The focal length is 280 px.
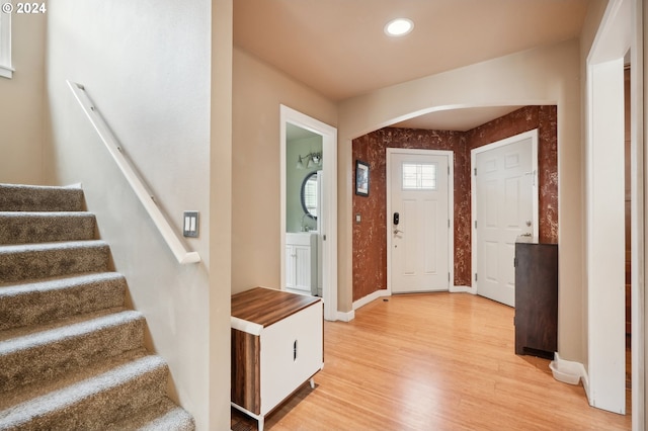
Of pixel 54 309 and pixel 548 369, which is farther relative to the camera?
pixel 548 369

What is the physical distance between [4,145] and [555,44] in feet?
15.1

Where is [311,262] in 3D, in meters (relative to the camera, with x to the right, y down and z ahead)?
(-0.18, 0.67, 4.01)

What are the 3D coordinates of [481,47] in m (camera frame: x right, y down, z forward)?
(1.21, -1.30, 2.16)

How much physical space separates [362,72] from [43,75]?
302 centimetres

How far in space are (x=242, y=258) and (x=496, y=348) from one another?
2357mm

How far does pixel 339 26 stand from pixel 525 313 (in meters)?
2.67

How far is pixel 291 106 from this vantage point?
2609mm

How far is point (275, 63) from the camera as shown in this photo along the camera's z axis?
2385mm

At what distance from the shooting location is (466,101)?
8.05 ft

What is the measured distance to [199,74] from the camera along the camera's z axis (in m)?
1.36

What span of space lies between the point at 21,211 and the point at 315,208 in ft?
10.8

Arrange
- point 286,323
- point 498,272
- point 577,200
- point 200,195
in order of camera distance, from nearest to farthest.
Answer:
point 200,195 < point 286,323 < point 577,200 < point 498,272

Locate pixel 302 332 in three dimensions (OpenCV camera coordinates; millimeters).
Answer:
(-139, 749, 1796)

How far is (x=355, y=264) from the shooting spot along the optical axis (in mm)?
3508

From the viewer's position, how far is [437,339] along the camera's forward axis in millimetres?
2691

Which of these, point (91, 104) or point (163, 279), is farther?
point (91, 104)

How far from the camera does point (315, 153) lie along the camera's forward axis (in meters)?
4.46

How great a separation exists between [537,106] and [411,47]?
199 centimetres

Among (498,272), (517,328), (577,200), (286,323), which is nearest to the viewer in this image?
(286,323)

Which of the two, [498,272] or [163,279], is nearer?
[163,279]

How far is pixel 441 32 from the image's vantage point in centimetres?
199

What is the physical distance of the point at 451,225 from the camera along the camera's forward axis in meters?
4.28
